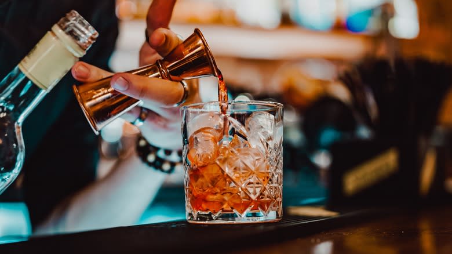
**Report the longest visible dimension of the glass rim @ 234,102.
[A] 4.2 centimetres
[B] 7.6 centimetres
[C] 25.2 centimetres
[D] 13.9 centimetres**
[B]

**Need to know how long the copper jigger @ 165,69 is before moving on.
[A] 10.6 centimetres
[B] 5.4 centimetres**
[A]

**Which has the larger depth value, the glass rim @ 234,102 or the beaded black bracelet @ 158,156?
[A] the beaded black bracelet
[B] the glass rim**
[A]

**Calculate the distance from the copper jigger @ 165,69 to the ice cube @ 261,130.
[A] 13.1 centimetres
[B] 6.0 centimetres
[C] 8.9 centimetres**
[C]

